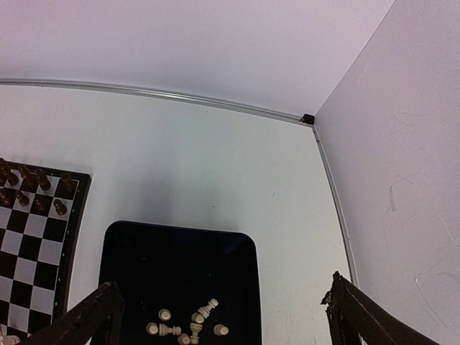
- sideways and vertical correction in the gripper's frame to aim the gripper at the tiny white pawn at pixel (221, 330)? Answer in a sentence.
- The in-plane displacement from the gripper axis to the tiny white pawn at pixel (221, 330) amounts to 0.1 inches left and 7.8 inches down.
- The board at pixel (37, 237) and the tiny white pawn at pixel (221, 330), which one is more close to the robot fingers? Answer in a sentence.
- Comparing distances from the fingertips to the board at pixel (37, 237) and to the tiny white pawn at pixel (221, 330), the shorter one belongs to the tiny white pawn.
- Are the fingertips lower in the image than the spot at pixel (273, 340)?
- No.
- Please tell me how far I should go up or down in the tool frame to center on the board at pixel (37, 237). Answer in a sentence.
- The up/down move of the end effector in its own frame that lines it up with the board at pixel (37, 237) is 4.1 inches down.
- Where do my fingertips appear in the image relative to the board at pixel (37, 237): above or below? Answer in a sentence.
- The fingertips appear below the board at pixel (37, 237) in the image.
